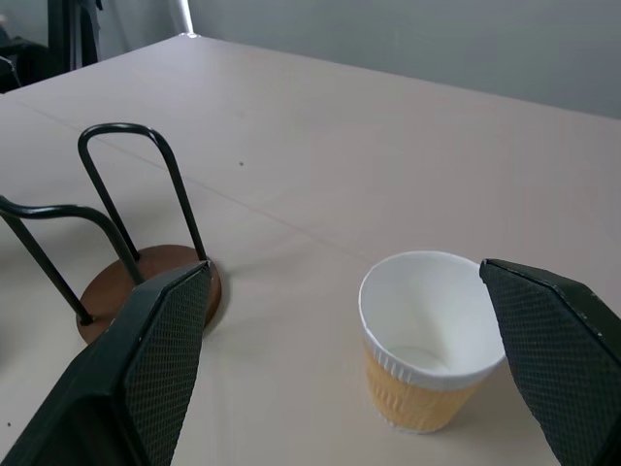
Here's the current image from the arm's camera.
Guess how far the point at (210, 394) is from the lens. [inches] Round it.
9
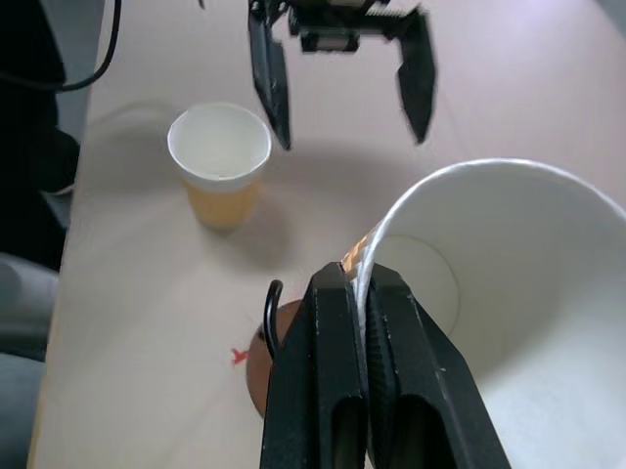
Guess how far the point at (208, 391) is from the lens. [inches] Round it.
11
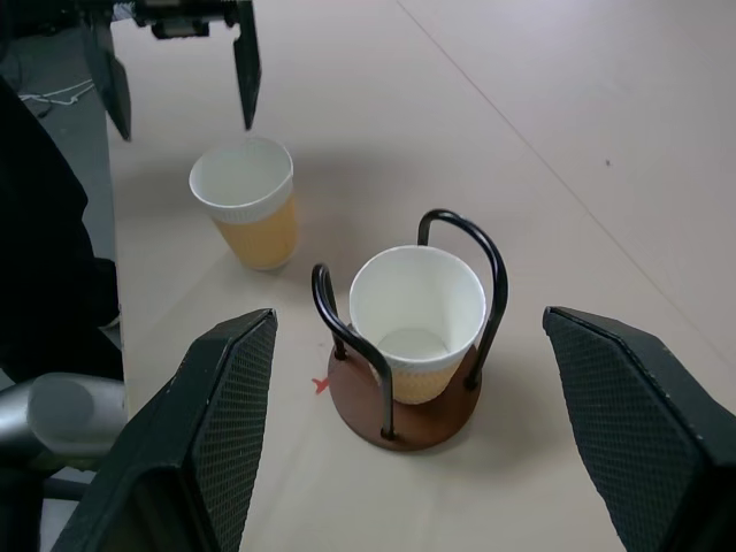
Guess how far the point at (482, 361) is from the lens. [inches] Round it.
11
